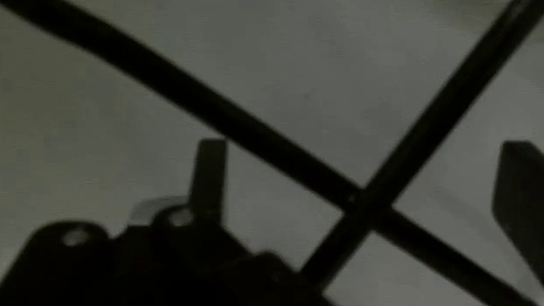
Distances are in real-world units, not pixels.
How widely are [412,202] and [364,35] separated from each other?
0.054 metres

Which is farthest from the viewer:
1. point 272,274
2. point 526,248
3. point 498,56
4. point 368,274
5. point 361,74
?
point 368,274

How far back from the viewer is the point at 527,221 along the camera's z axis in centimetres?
15.1

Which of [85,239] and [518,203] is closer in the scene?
[85,239]

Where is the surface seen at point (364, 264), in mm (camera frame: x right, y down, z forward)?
(27, 33, 196)

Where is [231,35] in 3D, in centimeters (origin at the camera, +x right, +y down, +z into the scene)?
(-1.1, -3.0, 16.3)

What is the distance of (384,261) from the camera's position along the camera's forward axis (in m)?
0.197

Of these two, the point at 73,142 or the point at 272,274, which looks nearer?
the point at 272,274

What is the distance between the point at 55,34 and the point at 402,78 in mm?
99

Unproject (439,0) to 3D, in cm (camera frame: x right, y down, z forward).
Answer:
(4.4, -4.1, 16.9)

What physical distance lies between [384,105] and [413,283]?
0.059m

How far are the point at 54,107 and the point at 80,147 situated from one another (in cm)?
1.3

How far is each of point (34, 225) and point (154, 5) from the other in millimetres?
68

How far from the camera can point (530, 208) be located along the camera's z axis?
5.87 inches

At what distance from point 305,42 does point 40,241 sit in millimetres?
87

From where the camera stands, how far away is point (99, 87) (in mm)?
161

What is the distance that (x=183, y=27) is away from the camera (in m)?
0.160

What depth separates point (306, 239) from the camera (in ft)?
0.622

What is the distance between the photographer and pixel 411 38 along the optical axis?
17.2 cm

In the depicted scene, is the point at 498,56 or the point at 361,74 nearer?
the point at 498,56

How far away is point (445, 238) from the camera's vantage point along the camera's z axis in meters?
0.198

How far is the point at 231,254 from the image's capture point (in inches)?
4.31

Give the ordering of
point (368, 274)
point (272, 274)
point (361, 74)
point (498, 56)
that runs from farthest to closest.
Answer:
point (368, 274), point (361, 74), point (498, 56), point (272, 274)
